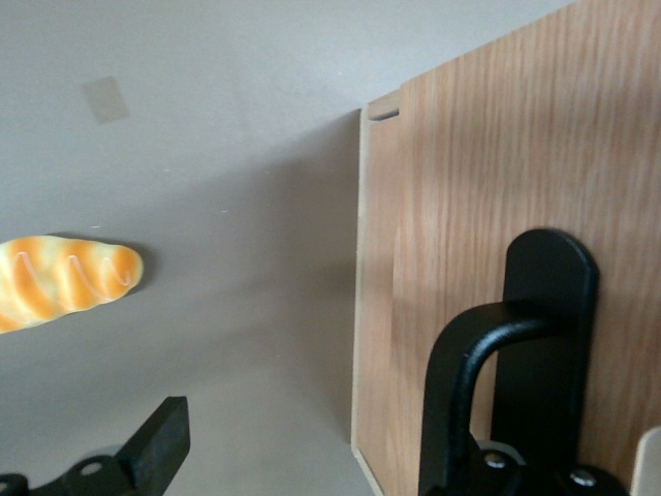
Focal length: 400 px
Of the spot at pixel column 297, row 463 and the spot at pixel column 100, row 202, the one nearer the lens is the spot at pixel column 100, row 202.
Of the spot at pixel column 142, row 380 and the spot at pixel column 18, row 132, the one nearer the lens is the spot at pixel column 18, row 132.
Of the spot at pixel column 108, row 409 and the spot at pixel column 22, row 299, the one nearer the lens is the spot at pixel column 22, row 299.
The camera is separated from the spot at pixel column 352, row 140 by 35.4 cm.
